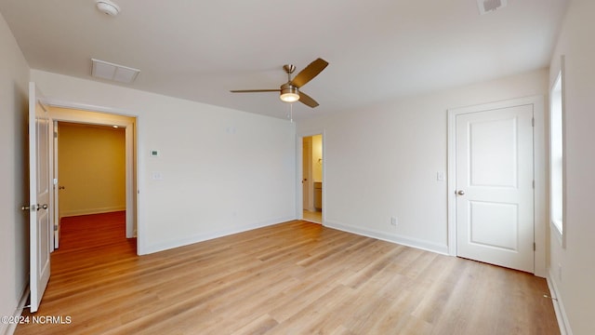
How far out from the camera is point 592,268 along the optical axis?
127 centimetres

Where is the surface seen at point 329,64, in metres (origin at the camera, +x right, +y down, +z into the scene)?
(0.34, -1.10, 2.54)

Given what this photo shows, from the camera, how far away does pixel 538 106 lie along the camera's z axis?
8.94ft

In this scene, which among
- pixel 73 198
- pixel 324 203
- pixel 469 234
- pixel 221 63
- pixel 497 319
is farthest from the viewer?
pixel 73 198

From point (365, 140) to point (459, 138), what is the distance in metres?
1.46

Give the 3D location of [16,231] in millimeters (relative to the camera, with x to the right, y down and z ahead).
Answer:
(-2479, 561, 2090)

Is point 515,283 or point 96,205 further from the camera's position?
point 96,205

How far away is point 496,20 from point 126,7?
2.72 metres

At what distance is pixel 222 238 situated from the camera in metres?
4.21

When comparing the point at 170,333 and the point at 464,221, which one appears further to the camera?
the point at 464,221

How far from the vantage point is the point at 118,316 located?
6.62 ft

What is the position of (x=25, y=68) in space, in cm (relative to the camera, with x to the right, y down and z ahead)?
(-284, -103, 247)

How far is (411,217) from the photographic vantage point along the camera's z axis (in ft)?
12.4

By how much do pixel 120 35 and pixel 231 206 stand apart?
3.16 meters

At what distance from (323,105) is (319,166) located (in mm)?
3042

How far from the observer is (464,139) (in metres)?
3.25

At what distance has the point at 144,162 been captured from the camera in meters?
3.53

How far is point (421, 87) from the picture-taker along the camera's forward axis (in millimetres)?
3277

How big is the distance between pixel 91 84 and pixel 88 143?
15.2ft

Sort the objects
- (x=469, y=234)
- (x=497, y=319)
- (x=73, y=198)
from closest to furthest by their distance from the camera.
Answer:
(x=497, y=319), (x=469, y=234), (x=73, y=198)

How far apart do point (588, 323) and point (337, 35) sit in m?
2.46

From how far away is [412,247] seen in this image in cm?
369

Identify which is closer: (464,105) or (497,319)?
(497,319)
